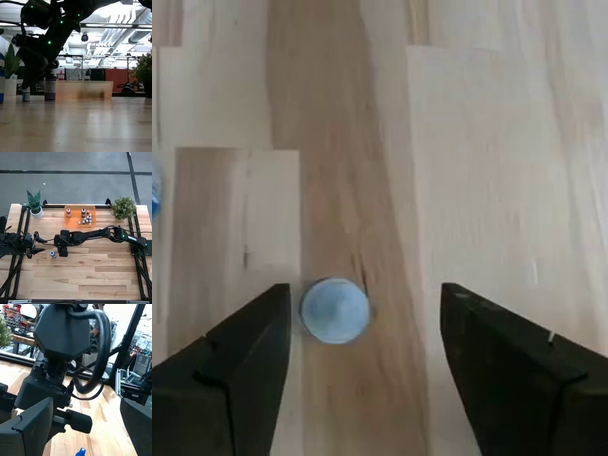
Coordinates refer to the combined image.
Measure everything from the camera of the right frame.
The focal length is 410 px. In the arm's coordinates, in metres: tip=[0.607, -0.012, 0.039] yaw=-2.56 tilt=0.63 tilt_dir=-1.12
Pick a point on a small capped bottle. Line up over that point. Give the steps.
Small capped bottle: at (334, 309)
Spot straight below the gripper: (353, 306)
Offset right in the picture ≈ -0.006 m
Offset up in the picture ≈ -0.001 m
Picture right, in the arm's axes = (cos(yaw), sin(yaw)) = (cos(-2.56), sin(-2.56)) = (-0.836, -0.549)
Picture up, in the arm's axes = (-sin(yaw), cos(yaw)) = (0.549, -0.836)
Move = offset right · picture right + offset up · picture up = -0.006 · (-0.836, -0.549) + (-0.001) · (0.549, -0.836) = (0.004, 0.004) m
Goal = tip + move = (0.607, -0.012) + (0.004, 0.004) = (0.611, -0.008) m
Distance to move = √(0.004² + 0.004²) = 0.006 m
Lined up already (within 0.02 m)? 0.006 < 0.02, so yes
